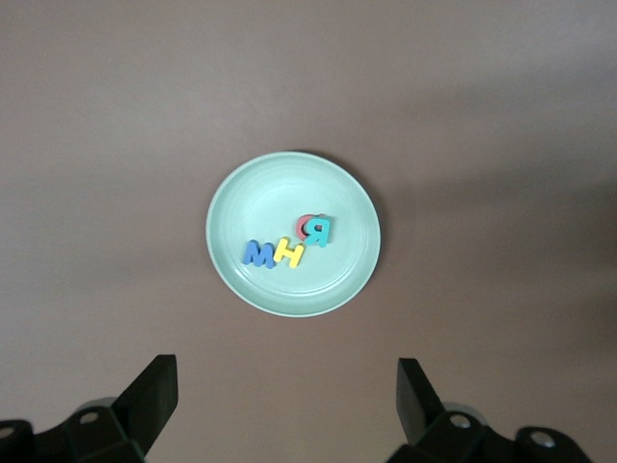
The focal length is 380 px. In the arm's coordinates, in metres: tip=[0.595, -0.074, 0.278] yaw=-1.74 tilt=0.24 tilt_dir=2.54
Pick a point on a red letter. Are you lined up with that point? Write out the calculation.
Red letter: at (302, 224)
Spot straight below the gripper: (325, 218)
Error right in the picture: about -0.028 m
Error up in the picture: about -0.009 m
Picture right, in the arm's axes = (cos(yaw), sin(yaw)) = (cos(-1.74), sin(-1.74)) = (-0.168, -0.986)
Picture up, in the arm's axes = (-sin(yaw), cos(yaw)) = (0.986, -0.168)
Move = error right * picture right + error up * picture up = -0.028 * (-0.168, -0.986) + (-0.009) * (0.986, -0.168) = (-0.004, 0.029) m
Target = tip + move = (0.595, -0.074) + (-0.004, 0.029) = (0.591, -0.045) m
Distance to move = sqrt((-0.004)^2 + 0.029^2) = 0.029 m
Lined up (within 0.02 m)? 0.029 >= 0.02, so no
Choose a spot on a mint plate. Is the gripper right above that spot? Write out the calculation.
Mint plate: at (242, 193)
Spot straight below the gripper: (325, 218)
Error right in the picture: about -0.096 m
Error up in the picture: about 0.027 m
Picture right, in the arm's axes = (cos(yaw), sin(yaw)) = (cos(-1.74), sin(-1.74)) = (-0.168, -0.986)
Picture up, in the arm's axes = (-sin(yaw), cos(yaw)) = (0.986, -0.168)
Move = error right * picture right + error up * picture up = -0.096 * (-0.168, -0.986) + 0.027 * (0.986, -0.168) = (0.043, 0.090) m
Target = tip + move = (0.595, -0.074) + (0.043, 0.090) = (0.638, 0.016) m
Distance to move = sqrt(0.043^2 + 0.090^2) = 0.100 m
Lined up (within 0.02 m)? 0.100 >= 0.02, so no
